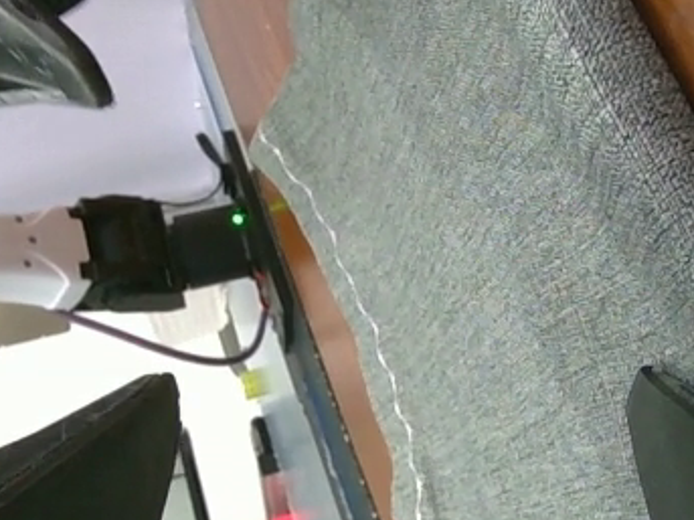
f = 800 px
Roughly how far is the spot at (29, 462) from the spot at (308, 27) in the actual scene?
231 millimetres
In terms of distance to the camera, which is greater: the spot at (308, 27) or the spot at (29, 462)?
the spot at (308, 27)
Tell me the distance from the viewpoint to the spot at (241, 150).
689 millimetres
Would the spot at (452, 340) be more than 410 millimetres from the camera in this shot? Write 1 for yes and 0 for no.
0
Estimate depth: the spot at (559, 355).
174 millimetres
The spot at (436, 17) — depth?
202 millimetres
How much is the distance from the spot at (452, 340) to the spot at (559, 355)?
69 millimetres
